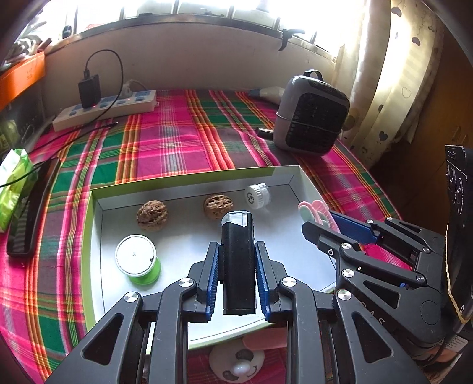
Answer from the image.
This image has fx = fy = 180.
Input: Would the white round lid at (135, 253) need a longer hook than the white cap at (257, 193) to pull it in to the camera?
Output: no
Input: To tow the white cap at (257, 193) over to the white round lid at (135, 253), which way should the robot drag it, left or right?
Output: left
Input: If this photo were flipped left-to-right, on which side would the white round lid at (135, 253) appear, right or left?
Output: right
